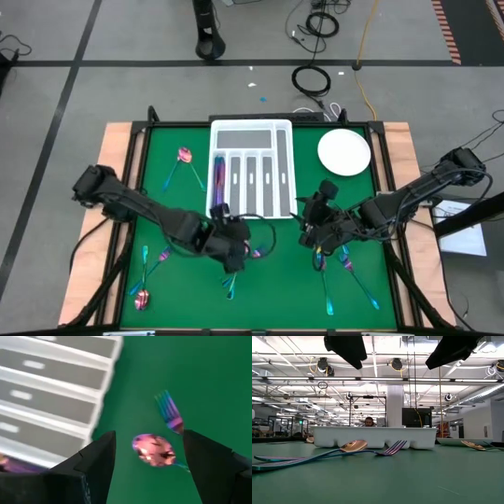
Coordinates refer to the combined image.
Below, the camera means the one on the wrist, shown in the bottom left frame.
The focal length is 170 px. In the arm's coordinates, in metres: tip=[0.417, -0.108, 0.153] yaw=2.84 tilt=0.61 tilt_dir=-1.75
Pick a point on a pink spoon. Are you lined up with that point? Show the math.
Pink spoon: at (154, 450)
Going straight down, the gripper lands at: (150, 449)
Error right in the picture ≈ 0.007 m
Error up in the picture ≈ -0.001 m
Picture right, in the arm's axes = (cos(yaw), sin(yaw)) = (cos(2.84), sin(2.84)) = (-0.955, 0.297)
Picture up, in the arm's axes = (-sin(yaw), cos(yaw)) = (-0.297, -0.955)
Move = error right · picture right + error up · picture up = 0.007 · (-0.955, 0.297) + (-0.001) · (-0.297, -0.955) = (-0.006, 0.003) m
New position = tip + move = (0.417, -0.108) + (-0.006, 0.003) = (0.411, -0.105) m
Length of the move = √((-0.006)² + 0.003²) = 0.007 m
Lined up (within 0.02 m)? 0.007 < 0.02, so yes
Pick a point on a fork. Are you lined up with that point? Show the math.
Fork: at (169, 411)
Going straight down, the gripper lands at: (150, 449)
Error right in the picture ≈ 0.032 m
Error up in the picture ≈ 0.060 m
Picture right, in the arm's axes = (cos(yaw), sin(yaw)) = (cos(2.84), sin(2.84)) = (-0.955, 0.297)
Picture up, in the arm's axes = (-sin(yaw), cos(yaw)) = (-0.297, -0.955)
Move = error right · picture right + error up · picture up = 0.032 · (-0.955, 0.297) + 0.060 · (-0.297, -0.955) = (-0.048, -0.048) m
New position = tip + move = (0.417, -0.108) + (-0.048, -0.048) = (0.369, -0.156) m
Length of the move = √((-0.048)² + (-0.048)²) = 0.068 m
Lined up (within 0.02 m)? 0.068 ≥ 0.02, so no
